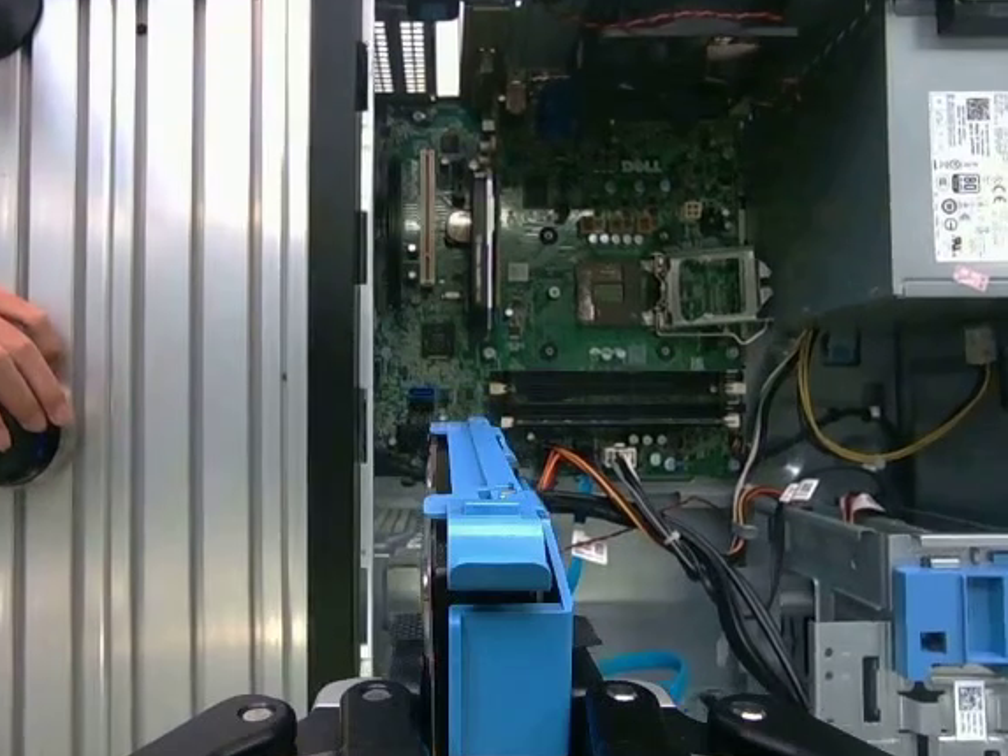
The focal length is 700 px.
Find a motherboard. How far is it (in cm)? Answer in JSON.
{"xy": [569, 283], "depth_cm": 45.2}
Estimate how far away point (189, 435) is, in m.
0.467
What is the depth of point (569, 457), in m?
0.412
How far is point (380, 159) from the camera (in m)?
0.454
